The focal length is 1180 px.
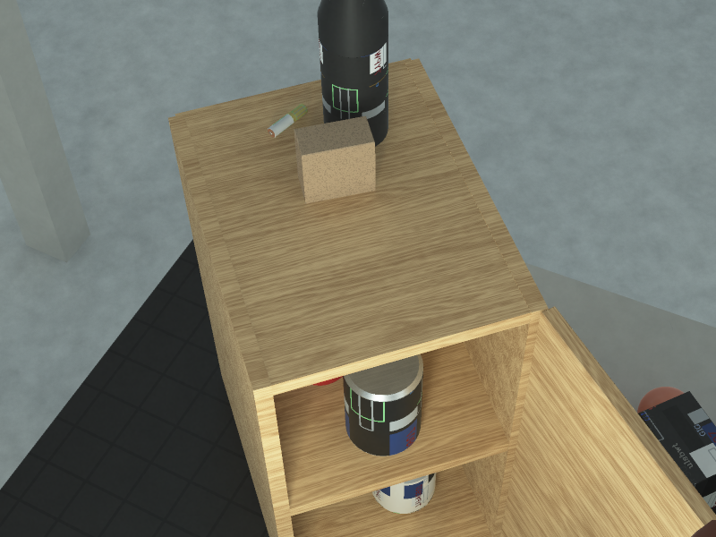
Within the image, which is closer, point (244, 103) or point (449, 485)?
point (244, 103)

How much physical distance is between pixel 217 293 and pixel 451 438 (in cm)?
27.5

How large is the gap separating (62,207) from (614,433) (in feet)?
6.36

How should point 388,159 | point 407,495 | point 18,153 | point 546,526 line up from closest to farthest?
point 388,159 → point 546,526 → point 407,495 → point 18,153

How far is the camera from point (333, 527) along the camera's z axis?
1329 millimetres

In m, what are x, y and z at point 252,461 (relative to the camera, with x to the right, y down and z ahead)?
(-0.112, 0.205, 1.251)

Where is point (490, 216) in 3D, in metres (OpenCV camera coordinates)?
(0.117, -0.046, 1.031)

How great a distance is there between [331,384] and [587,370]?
0.33 metres

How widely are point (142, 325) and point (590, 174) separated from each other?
163.4cm

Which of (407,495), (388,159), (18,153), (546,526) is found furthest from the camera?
(18,153)

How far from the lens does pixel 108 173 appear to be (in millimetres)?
2918

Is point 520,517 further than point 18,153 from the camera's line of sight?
No

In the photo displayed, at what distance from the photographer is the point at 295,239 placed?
1020 mm

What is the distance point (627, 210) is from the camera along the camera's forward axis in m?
2.81

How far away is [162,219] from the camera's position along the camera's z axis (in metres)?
2.82

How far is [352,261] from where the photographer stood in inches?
39.51

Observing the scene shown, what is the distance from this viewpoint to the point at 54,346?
2.60 metres

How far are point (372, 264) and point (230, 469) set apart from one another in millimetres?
488

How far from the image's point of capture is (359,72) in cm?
100.4

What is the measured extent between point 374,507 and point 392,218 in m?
0.44

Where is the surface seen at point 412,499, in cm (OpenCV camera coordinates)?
(6.0, 25.7, 130.7)

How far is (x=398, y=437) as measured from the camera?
1108 mm
